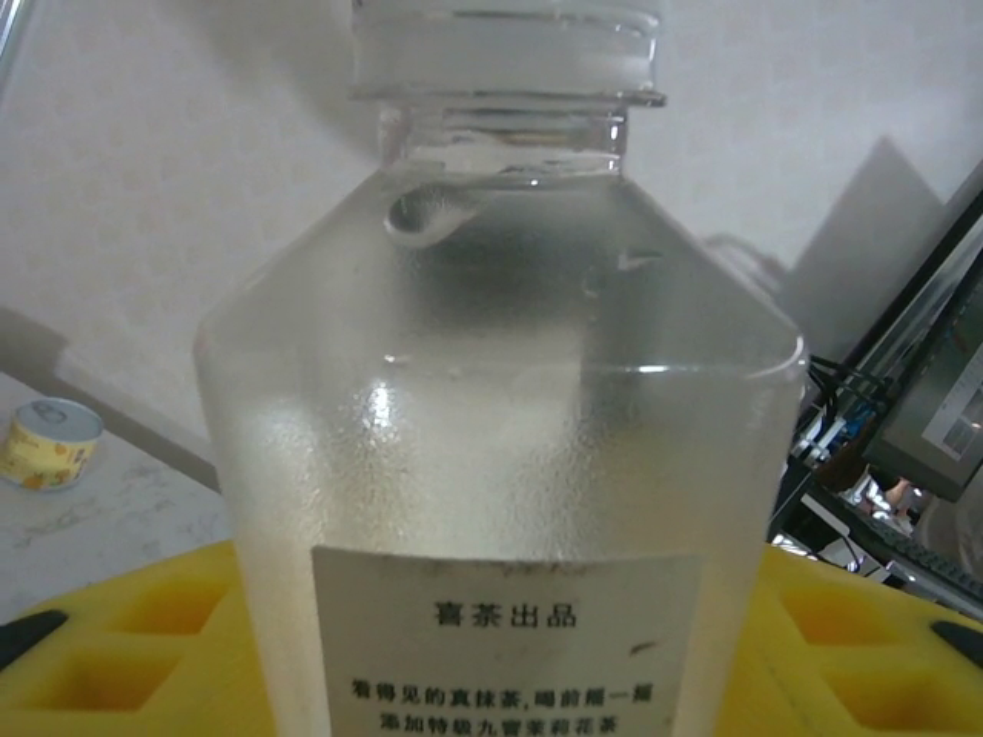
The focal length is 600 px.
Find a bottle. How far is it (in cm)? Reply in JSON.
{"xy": [499, 407], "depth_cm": 4.8}
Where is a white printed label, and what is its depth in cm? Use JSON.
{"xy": [469, 648], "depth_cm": 5.1}
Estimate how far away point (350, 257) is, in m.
0.057
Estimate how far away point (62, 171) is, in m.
0.698
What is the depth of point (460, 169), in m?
0.064
